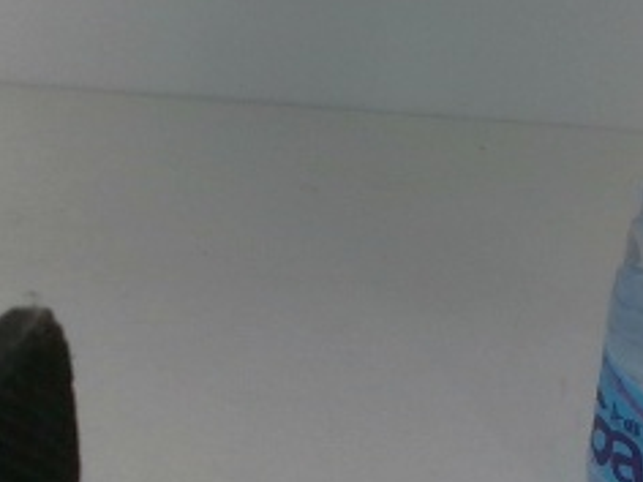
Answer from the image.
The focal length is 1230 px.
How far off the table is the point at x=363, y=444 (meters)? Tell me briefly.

Its height is 0.000 m.

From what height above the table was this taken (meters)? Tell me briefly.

It's 0.269 m up.

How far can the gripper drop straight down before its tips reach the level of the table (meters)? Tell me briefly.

The tips are 0.195 m up.

